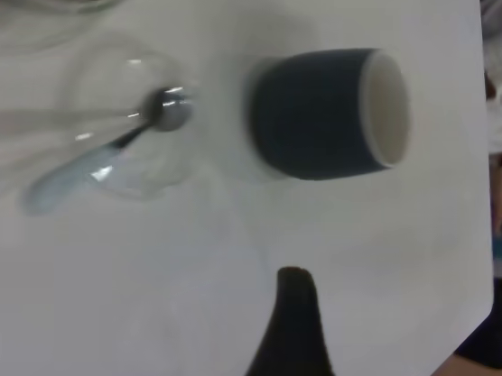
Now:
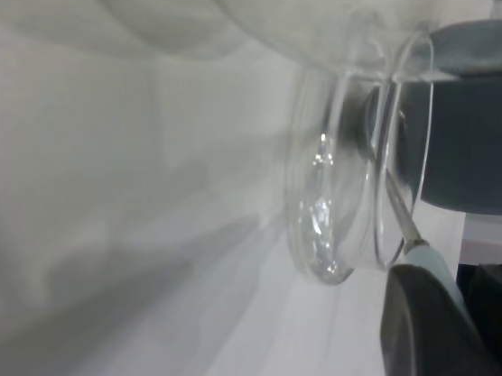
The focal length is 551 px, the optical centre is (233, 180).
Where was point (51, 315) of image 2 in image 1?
out of view
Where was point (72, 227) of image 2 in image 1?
out of view
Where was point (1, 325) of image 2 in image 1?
out of view
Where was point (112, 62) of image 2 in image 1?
out of view
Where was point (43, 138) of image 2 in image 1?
out of view
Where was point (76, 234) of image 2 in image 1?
out of view
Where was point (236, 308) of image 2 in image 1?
[54, 200]
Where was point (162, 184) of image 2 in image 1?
out of view
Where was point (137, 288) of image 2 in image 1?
out of view
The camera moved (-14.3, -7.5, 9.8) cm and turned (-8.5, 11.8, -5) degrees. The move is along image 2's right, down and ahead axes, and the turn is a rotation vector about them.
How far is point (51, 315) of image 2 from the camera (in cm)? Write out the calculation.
In image 1: out of view, so can't triangulate
Depth by eye ≈ 9.0 cm
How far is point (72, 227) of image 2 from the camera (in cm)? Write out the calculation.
In image 1: out of view, so can't triangulate
Depth by eye ≈ 9.1 cm
